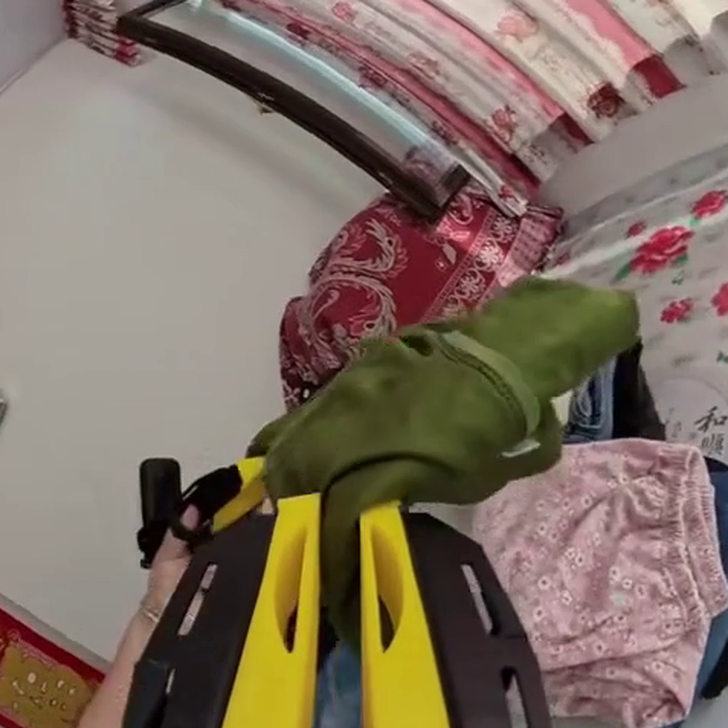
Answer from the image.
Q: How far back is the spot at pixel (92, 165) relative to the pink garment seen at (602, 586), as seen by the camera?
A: The gap is 1.59 m.
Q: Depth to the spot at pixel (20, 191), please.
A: 1.79 m or so.
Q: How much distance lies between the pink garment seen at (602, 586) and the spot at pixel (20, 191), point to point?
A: I'd say 2.72 m.
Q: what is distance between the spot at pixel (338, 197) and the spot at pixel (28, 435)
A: ~1.96 m
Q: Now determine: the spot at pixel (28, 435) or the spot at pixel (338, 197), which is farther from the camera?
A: The spot at pixel (338, 197), I'd say.
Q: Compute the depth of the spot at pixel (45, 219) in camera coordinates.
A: The camera is 1.81 m from the spot at pixel (45, 219).
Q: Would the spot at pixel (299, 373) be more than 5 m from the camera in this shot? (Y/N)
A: N
